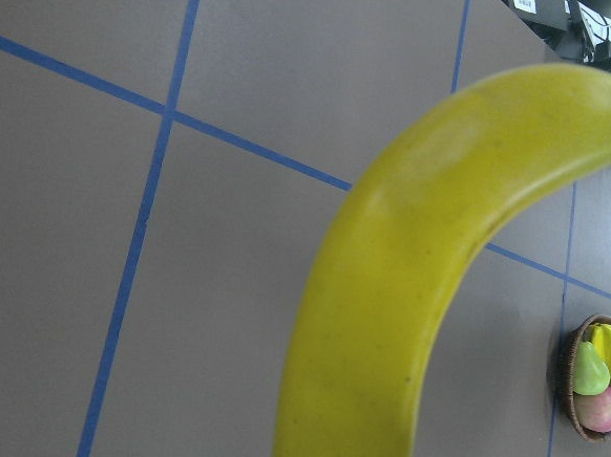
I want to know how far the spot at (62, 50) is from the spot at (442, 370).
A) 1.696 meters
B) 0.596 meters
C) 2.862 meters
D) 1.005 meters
B
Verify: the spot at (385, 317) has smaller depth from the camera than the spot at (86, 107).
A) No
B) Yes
B
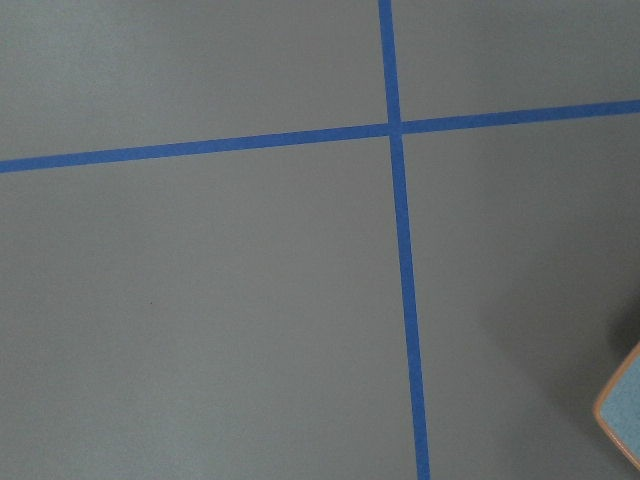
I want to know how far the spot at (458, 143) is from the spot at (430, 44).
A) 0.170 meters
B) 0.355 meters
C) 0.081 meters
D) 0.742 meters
C
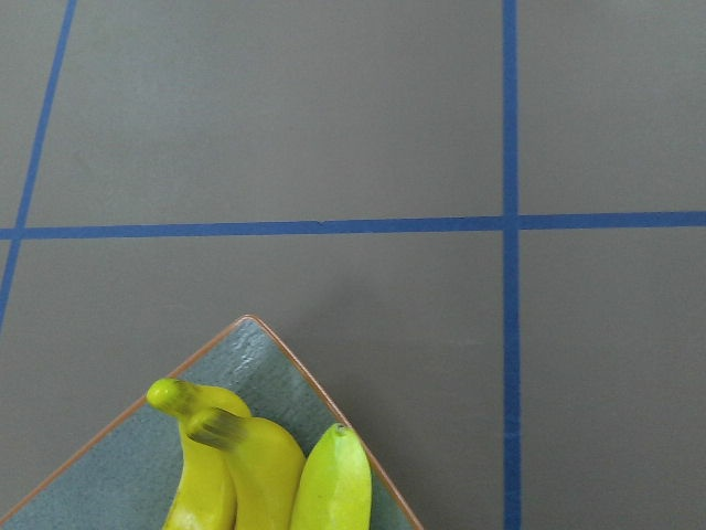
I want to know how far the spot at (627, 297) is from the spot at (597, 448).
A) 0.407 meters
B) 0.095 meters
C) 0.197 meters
B
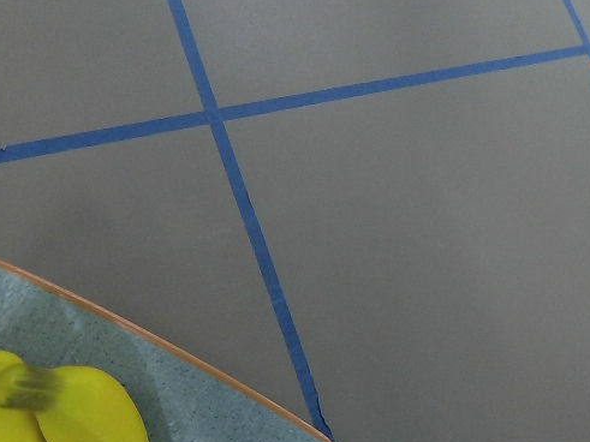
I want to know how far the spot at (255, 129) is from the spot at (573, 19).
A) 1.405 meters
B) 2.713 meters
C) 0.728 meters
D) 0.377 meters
D
